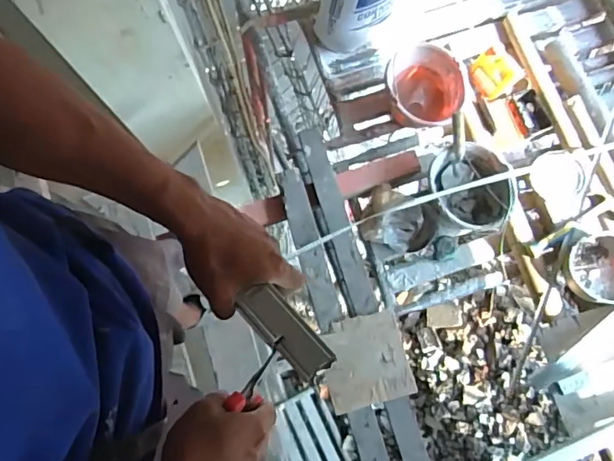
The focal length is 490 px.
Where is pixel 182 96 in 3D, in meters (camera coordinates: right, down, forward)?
(-0.404, -0.433, 1.591)

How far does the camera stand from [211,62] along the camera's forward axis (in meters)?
1.799

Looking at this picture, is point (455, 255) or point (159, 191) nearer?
point (159, 191)

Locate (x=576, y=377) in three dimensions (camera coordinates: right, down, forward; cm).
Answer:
(71.1, 38.5, 129.7)

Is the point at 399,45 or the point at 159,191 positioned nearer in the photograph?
the point at 159,191

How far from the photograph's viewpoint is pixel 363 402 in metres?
1.266

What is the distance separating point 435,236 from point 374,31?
0.728m

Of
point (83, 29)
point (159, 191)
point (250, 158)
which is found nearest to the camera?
point (159, 191)

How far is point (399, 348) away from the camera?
131.8cm

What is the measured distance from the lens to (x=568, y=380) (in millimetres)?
1296

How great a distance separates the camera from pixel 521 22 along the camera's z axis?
5.575 ft

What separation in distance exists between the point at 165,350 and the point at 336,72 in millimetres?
1302

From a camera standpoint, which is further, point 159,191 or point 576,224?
point 576,224

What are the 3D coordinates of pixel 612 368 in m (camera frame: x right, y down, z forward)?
(0.815, 0.367, 1.315)

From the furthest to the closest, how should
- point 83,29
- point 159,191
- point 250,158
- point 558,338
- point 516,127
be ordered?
point 250,158, point 516,127, point 558,338, point 83,29, point 159,191

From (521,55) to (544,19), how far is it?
171mm

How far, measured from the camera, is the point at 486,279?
4.903ft

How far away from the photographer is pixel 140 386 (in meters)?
0.411

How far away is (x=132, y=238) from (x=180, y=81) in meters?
1.062

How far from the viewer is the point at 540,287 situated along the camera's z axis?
4.642 feet

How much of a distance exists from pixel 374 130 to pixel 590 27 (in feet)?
2.632

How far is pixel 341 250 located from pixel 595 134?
0.859m

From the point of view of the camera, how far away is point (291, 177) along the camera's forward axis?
141.8 centimetres
